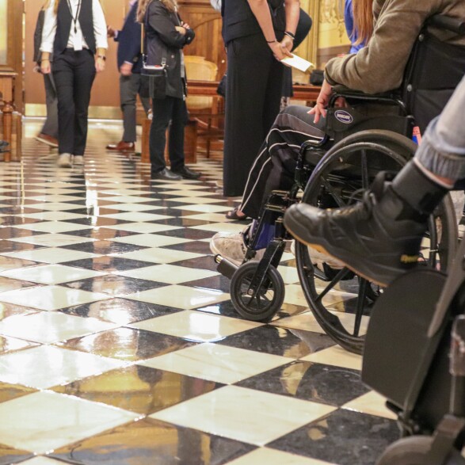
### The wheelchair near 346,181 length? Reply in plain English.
End to end, the wheelchair near 346,181 spans about 0.9 m.

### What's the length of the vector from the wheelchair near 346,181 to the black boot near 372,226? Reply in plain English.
A string stretched from the wheelchair near 346,181 to the black boot near 372,226 would measure 0.9 m.

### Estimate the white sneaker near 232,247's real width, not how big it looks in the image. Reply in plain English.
In reality, the white sneaker near 232,247 is 0.1 m wide.

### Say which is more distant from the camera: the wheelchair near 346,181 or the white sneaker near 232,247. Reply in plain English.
Of the wheelchair near 346,181 and the white sneaker near 232,247, the one farther from the camera is the white sneaker.

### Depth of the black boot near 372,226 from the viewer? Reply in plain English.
The black boot near 372,226 lies at roughly 2.6 m from the camera.

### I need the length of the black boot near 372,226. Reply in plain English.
Taking its longest dimension, the black boot near 372,226 measures about 0.3 m.

